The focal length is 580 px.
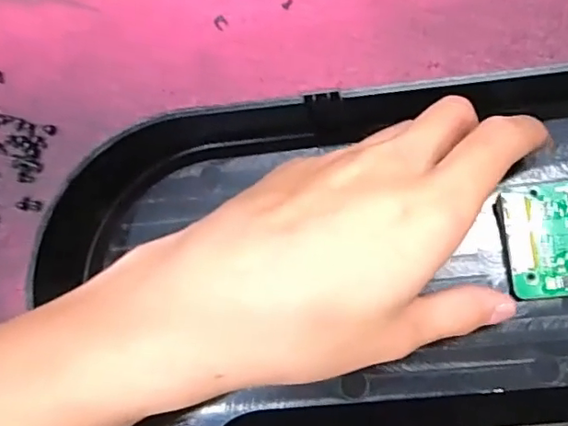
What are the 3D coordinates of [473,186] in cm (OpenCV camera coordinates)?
(6.3, -0.9, 18.5)

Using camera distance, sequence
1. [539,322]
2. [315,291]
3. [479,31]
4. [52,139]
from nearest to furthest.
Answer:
[315,291] → [539,322] → [479,31] → [52,139]

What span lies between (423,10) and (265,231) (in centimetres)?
16.0

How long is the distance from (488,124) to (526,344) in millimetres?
102

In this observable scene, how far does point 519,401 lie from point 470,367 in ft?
0.18

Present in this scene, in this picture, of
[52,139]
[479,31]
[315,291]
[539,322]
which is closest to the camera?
[315,291]

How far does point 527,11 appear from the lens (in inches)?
10.45

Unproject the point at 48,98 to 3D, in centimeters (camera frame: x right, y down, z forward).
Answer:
(-11.6, -5.7, 30.0)

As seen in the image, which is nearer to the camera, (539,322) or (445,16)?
(539,322)

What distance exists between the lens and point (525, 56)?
263 mm

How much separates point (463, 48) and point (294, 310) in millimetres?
168

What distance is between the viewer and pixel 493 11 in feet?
0.88

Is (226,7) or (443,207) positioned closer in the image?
(443,207)

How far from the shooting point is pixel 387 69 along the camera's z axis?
270mm

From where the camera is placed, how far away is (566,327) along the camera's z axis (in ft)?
0.77

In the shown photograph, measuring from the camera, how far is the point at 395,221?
0.572 ft

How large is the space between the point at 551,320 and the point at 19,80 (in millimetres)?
279

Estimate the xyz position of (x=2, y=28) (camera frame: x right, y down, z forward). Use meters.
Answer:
(-0.143, -0.095, 0.312)

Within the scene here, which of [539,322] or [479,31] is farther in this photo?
[479,31]

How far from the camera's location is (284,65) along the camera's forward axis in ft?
0.92

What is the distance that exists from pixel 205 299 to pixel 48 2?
0.720ft

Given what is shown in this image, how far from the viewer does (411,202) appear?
0.579 ft

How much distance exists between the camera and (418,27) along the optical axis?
0.27m
